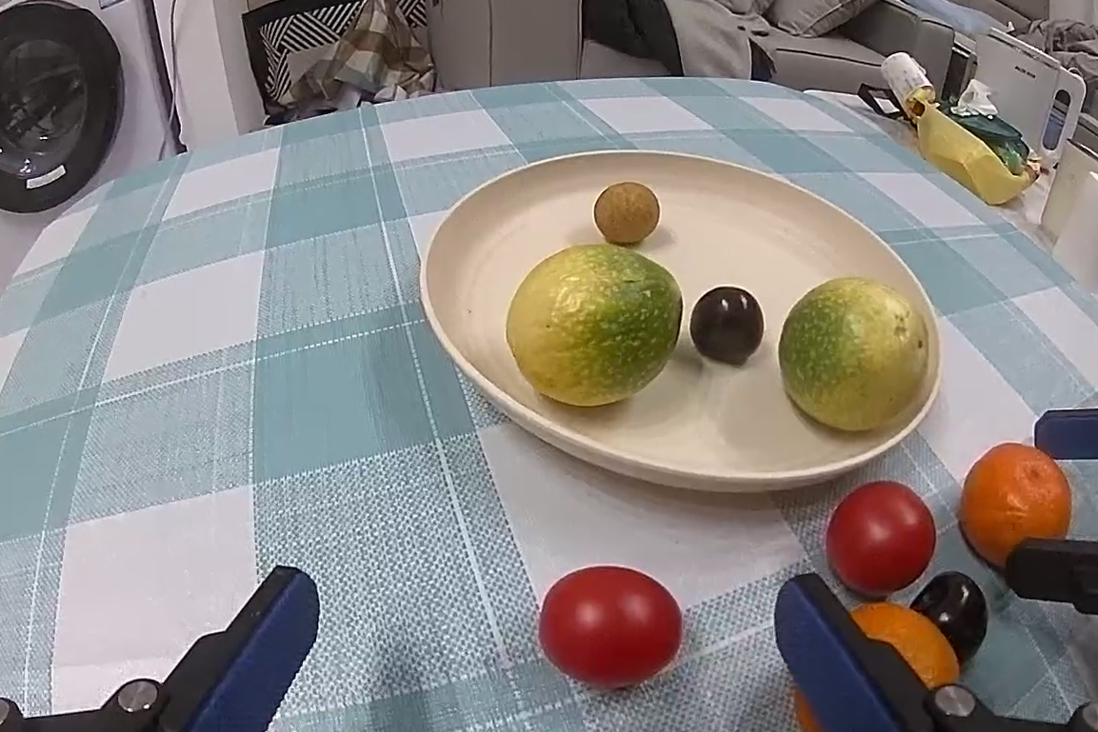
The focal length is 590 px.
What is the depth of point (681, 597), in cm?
14.6
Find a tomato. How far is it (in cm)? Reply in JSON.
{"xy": [609, 625], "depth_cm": 11.4}
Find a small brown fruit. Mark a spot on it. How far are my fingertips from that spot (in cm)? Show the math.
Where the fingertips would meet: at (543, 559), depth ≈ 13.1 cm
Small brown fruit: at (626, 213), depth ≈ 23.5 cm
Forward = object depth - fingertip depth = 23.5 - 13.1 = 10.4 cm
Right of the fingertips ≈ 3.5 cm
Down from the fingertips ≈ -11.6 cm
Distance = √(forward² + right² + down²) = √(10.4² + 3.5² + (-11.6)²) = 16.0 cm
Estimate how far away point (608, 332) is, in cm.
16.0
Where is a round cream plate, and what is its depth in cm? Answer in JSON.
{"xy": [705, 427], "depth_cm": 18.1}
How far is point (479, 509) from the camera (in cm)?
16.4
